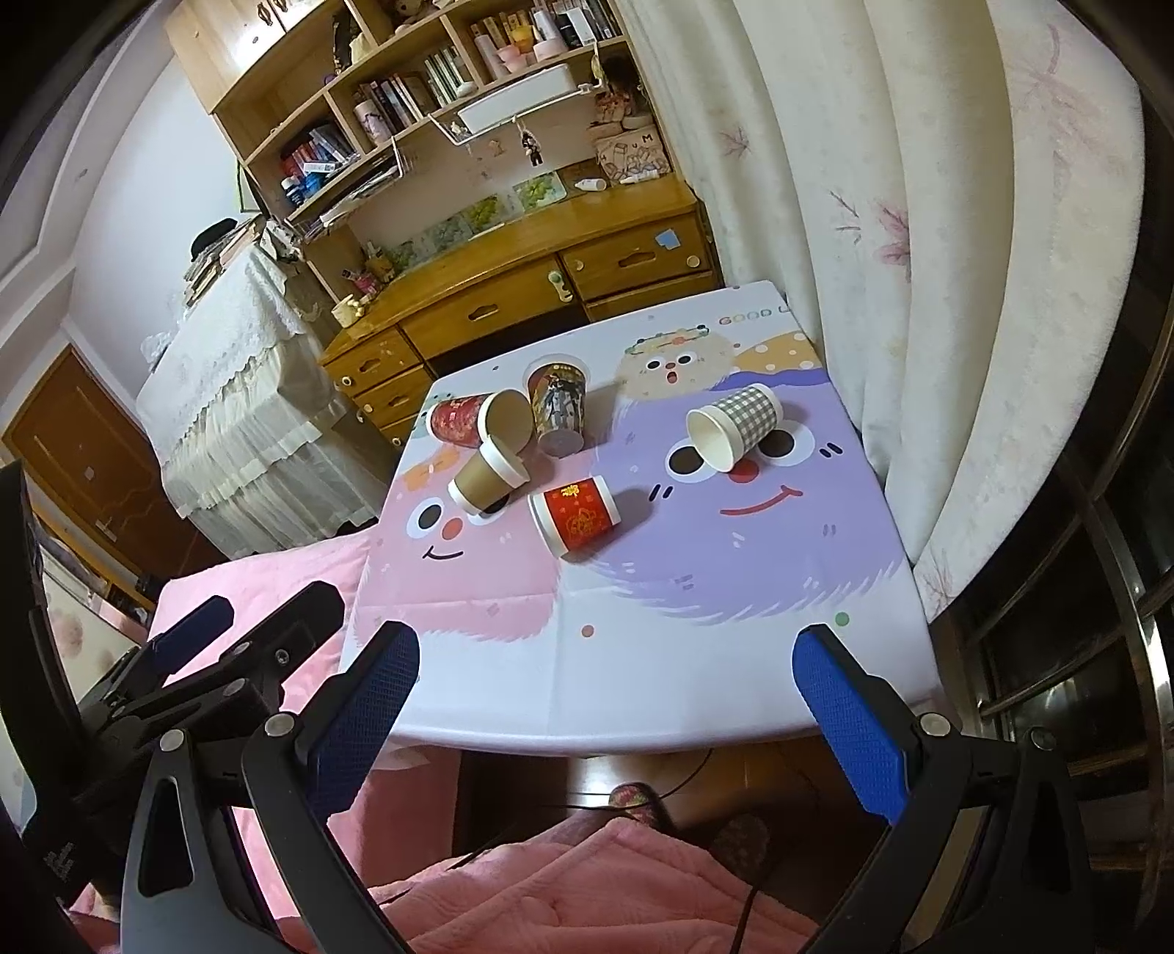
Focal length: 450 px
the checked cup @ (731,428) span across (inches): 3
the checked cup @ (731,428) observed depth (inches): 21
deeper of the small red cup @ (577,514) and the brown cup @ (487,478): brown cup
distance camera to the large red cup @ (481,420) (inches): 28
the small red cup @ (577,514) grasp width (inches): 4
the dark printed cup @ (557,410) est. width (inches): 3
